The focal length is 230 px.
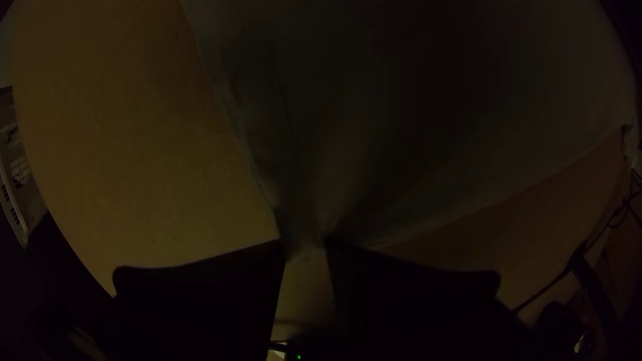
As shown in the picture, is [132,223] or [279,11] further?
[132,223]

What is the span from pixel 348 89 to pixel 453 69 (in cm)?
4.6

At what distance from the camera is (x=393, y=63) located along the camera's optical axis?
0.075 metres

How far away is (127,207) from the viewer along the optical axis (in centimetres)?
11.6

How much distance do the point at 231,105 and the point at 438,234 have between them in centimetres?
11.9

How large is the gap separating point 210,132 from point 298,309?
0.127 m

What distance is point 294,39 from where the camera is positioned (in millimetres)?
74

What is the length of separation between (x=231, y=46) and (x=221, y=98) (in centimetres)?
2.2

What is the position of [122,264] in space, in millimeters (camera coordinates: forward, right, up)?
(147, -164, -72)

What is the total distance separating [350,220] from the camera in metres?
0.101

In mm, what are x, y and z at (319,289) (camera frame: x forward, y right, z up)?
(131, 8, -65)

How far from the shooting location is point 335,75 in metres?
0.079

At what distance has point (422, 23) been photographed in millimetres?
65

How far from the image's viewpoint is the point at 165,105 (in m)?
0.087

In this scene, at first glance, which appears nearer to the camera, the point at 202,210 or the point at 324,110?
the point at 324,110

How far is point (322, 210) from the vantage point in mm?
99

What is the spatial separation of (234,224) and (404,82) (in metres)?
0.102

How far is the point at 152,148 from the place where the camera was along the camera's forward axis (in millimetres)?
97

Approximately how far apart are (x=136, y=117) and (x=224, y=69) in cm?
5.5

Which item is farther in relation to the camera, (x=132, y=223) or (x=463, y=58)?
(x=132, y=223)

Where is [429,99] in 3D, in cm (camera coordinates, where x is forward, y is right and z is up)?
(7.9, 4.9, 3.4)
